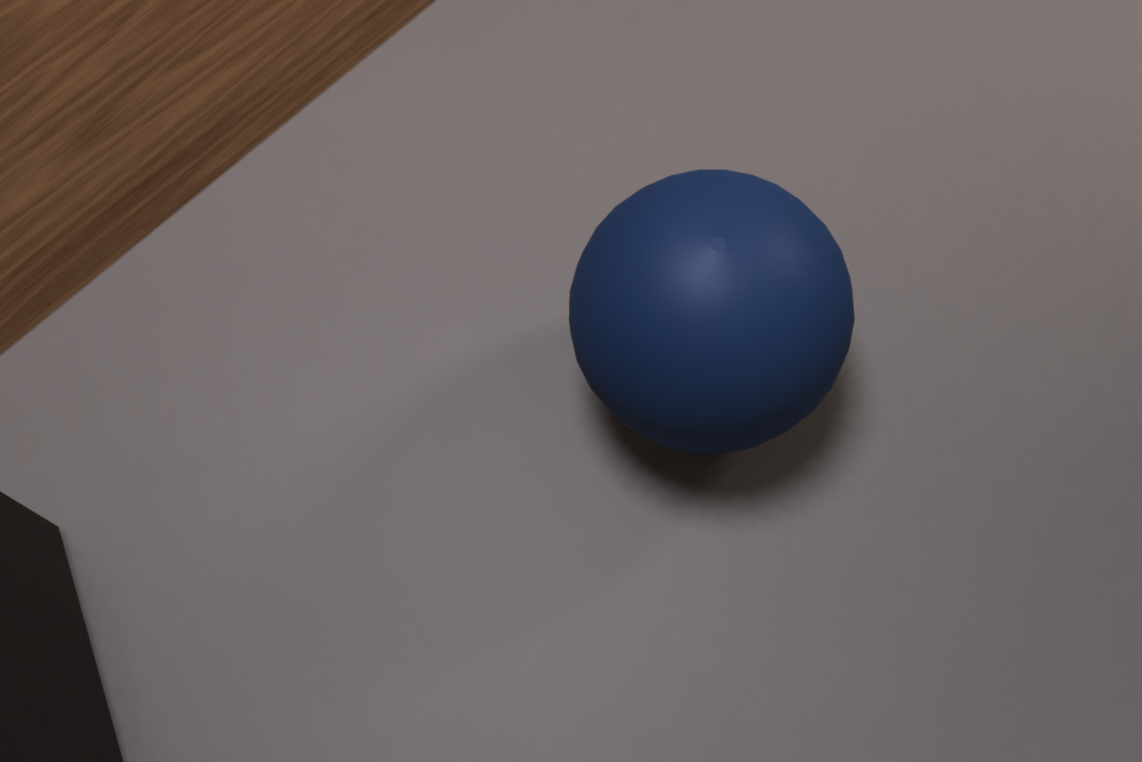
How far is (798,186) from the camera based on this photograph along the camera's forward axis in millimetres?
340

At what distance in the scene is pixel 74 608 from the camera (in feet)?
0.98

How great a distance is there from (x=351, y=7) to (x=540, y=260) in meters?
0.46

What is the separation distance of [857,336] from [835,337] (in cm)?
5.5

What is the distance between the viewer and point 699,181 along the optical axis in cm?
27.3

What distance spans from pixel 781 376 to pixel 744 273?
0.02 metres

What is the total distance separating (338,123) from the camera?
35.5cm

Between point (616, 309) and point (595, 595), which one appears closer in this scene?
point (616, 309)

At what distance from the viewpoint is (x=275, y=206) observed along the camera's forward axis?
34.6cm

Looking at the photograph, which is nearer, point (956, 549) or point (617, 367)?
point (617, 367)

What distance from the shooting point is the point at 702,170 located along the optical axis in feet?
0.92

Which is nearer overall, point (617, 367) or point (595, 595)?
point (617, 367)

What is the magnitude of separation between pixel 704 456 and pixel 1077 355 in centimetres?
10.1

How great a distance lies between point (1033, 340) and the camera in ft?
1.05

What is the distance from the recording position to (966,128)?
344 millimetres

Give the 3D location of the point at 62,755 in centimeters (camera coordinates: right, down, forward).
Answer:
(-10.6, 7.8, 25.6)

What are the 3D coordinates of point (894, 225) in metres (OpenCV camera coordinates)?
(0.088, -0.042, 0.334)
